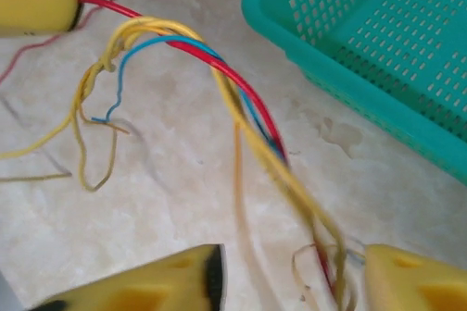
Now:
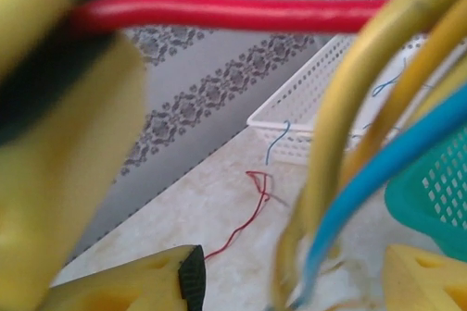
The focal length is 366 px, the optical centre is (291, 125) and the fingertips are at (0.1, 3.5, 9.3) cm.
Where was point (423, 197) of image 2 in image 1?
[283, 4]
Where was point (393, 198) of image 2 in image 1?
[250, 2]
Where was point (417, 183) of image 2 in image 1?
out of view
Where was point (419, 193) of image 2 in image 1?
out of view
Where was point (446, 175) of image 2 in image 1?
out of view
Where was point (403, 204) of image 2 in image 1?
[258, 9]
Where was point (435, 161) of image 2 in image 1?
out of view
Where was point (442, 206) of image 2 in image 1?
[301, 14]
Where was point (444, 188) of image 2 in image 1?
out of view
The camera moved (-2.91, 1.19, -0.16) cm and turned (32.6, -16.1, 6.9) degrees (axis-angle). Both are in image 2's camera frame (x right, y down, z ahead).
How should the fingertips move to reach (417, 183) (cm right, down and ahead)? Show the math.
Same point in image 1: out of view, so can't triangulate
Depth ≈ 28.5 cm
Right of the camera = (x − centre x) × depth ÷ focal length = (417 − 291) × 28.5 ÷ 366 = 9.8 cm
Down from the camera = (y − centre y) × depth ÷ focal length = (183 − 125) × 28.5 ÷ 366 = 4.5 cm
Offset = (right, down, depth) − fingertips = (9.8, 4.5, 28.5) − (0.1, 3.5, 9.3) = (9.7, 1.0, 19.2) cm
Between the fingers? no
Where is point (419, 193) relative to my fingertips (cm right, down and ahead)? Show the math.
Same point in image 1: out of view, so can't triangulate
Depth ≈ 28.5 cm
Right of the camera = (x − centre x) × depth ÷ focal length = (419 − 291) × 28.5 ÷ 366 = 10.0 cm
Down from the camera = (y − centre y) × depth ÷ focal length = (193 − 125) × 28.5 ÷ 366 = 5.3 cm
Offset = (right, down, depth) − fingertips = (10.0, 5.3, 28.5) − (0.1, 3.5, 9.3) = (9.9, 1.8, 19.2) cm
Between the fingers? no
